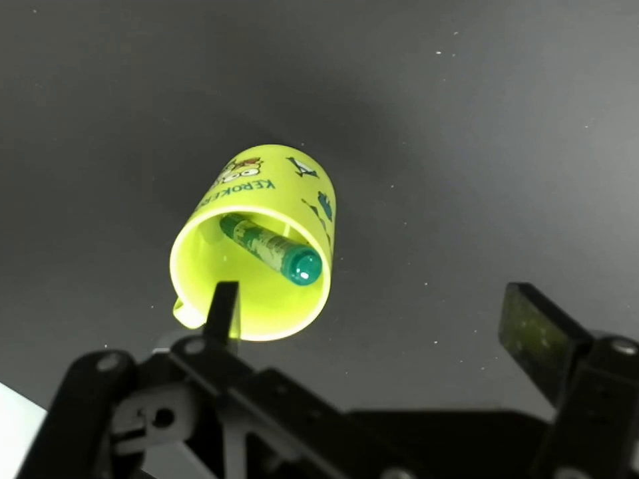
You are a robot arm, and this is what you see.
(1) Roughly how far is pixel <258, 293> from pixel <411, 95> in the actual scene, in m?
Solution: I get 0.151 metres.
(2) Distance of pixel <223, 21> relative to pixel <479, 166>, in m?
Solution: I get 0.181 metres.
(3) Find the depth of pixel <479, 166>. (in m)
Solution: 0.318 metres or so.
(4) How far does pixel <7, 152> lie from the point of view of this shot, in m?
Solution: Estimated at 0.337 metres.
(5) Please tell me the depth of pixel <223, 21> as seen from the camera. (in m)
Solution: Roughly 0.284 metres from the viewpoint.
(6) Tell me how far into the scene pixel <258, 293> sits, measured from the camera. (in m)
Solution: Maybe 0.297 metres.
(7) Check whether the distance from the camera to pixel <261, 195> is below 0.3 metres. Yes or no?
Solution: Yes.
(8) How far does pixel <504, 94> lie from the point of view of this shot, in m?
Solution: About 0.295 metres from the camera.
